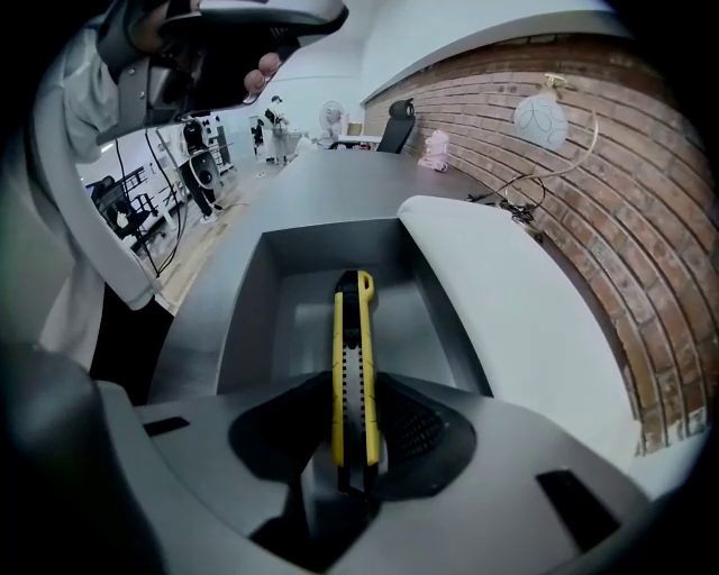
1. Is the spot at (x=370, y=377) further away from the camera than the spot at (x=300, y=228)? Yes or no?
no
2. Estimate how far from the lens the spot at (x=308, y=243) is.
approximately 15.1 cm
3. Give the depth of the spot at (x=245, y=259) relative to the camera.
approximately 19.6 cm
